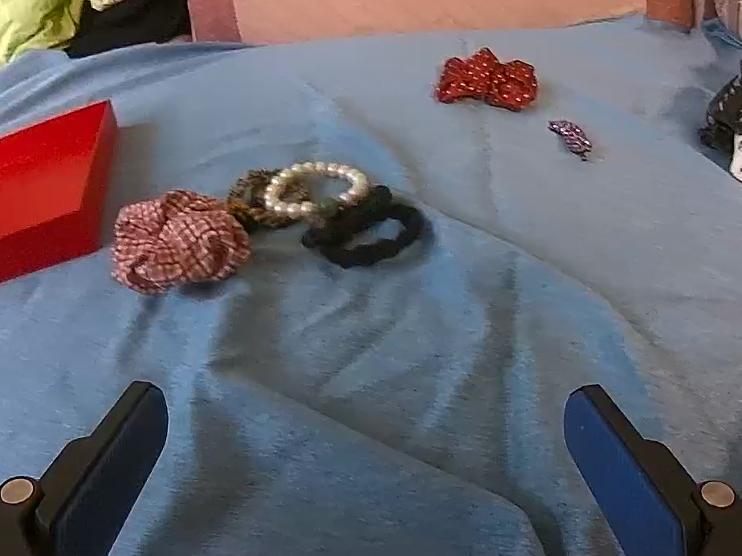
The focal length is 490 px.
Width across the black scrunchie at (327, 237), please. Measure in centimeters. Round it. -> about 6cm
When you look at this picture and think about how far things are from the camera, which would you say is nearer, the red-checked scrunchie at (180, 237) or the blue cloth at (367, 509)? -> the blue cloth
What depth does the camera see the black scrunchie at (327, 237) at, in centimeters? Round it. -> about 28cm
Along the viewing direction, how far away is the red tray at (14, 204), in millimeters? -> about 373mm
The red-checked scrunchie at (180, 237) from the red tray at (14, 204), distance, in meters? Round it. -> about 0.26m
